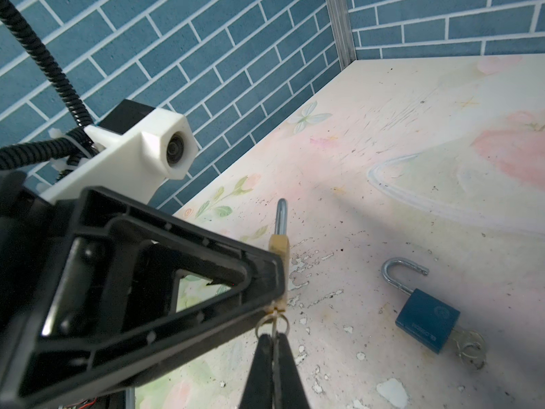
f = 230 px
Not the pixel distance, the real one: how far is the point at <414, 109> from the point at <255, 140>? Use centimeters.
37.5
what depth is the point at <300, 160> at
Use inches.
17.3
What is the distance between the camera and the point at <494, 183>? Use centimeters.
25.3
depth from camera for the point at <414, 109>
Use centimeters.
38.9
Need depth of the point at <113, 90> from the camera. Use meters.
0.451
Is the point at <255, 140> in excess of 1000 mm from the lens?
No
